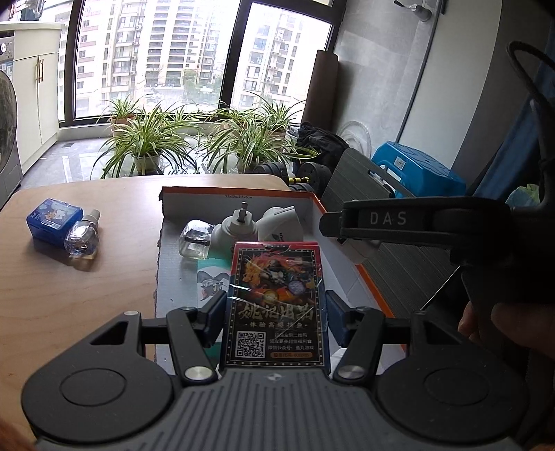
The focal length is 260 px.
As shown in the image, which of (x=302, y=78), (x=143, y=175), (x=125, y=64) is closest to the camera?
(x=143, y=175)

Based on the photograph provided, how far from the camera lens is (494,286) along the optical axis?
91 mm

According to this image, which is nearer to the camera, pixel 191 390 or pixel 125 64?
pixel 191 390

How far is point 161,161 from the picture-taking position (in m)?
1.10

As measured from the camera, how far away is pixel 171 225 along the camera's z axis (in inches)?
13.07

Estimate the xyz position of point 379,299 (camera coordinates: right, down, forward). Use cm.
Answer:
(10.8, 6.5, 25.4)

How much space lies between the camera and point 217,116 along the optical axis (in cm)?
160.8

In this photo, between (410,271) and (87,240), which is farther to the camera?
(410,271)

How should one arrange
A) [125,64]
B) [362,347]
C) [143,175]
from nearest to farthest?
[362,347] < [143,175] < [125,64]

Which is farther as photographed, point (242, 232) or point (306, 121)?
point (306, 121)

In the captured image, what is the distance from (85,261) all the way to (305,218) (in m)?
0.32

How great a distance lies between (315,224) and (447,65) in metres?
1.10

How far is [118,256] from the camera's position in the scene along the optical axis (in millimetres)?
272

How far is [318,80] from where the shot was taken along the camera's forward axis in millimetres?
1438

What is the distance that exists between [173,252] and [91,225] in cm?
11.5

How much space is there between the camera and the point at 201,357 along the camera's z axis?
0.239 feet

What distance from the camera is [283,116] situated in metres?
1.58

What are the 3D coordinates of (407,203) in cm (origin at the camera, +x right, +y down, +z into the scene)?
(5.3, -1.4, 9.6)

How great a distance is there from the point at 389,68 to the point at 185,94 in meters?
1.32

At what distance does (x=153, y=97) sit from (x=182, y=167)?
0.85 metres

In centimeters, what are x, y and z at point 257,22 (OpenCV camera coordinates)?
(-13.3, -147.4, 131.6)

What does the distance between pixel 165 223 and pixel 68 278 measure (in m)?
0.15

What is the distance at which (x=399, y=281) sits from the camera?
678 millimetres
